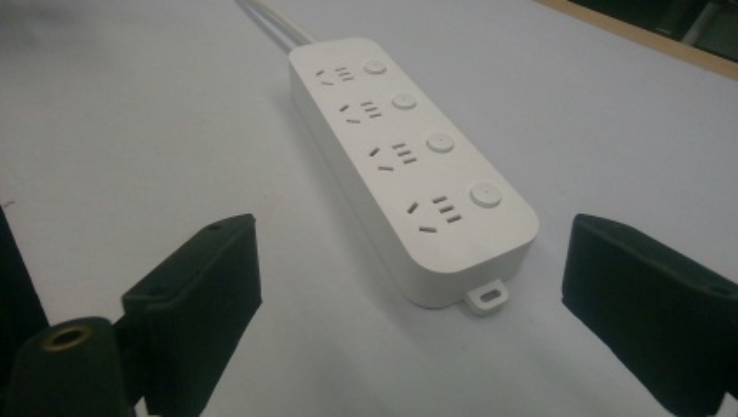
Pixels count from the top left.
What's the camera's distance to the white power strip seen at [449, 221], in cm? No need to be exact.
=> 17 cm
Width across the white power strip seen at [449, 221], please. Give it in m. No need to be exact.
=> 0.07 m
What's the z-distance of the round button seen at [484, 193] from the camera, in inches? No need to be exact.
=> 7 in
